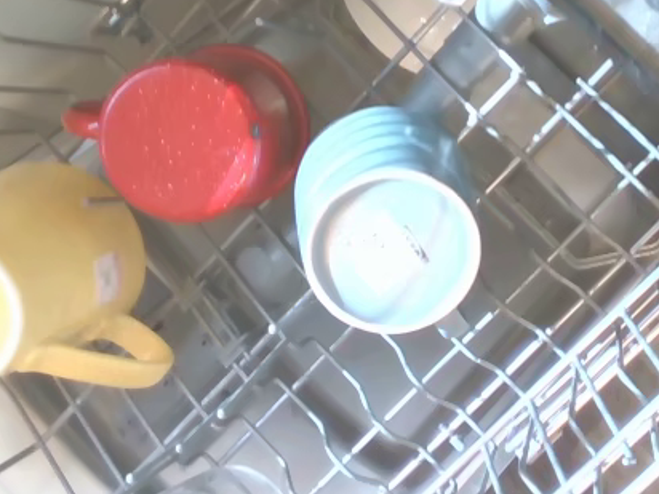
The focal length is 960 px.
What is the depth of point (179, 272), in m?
0.546
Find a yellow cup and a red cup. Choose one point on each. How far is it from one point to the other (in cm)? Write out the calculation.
Yellow cup: pixel (16, 275), depth ≈ 44.3 cm
Red cup: pixel (192, 131), depth ≈ 45.1 cm
Difference in the image plane ≈ 10.2 cm
Depth difference = 45.1 − 44.3 = 0.8 cm
Straight-line distance = √(difference in the image plane² + depth difference²) = √(10.2² + 0.8²) = 10.2 cm
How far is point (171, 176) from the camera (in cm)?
45.3
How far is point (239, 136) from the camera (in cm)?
44.9
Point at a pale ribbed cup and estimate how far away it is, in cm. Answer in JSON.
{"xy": [389, 223], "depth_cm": 40.2}
